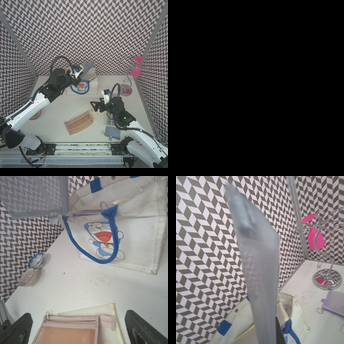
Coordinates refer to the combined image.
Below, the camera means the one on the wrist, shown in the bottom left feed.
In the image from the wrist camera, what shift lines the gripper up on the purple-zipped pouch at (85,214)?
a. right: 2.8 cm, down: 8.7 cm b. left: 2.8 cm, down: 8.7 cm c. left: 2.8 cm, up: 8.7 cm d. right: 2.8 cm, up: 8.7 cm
d.
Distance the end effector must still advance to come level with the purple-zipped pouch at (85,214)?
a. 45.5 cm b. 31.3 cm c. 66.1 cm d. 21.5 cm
d.
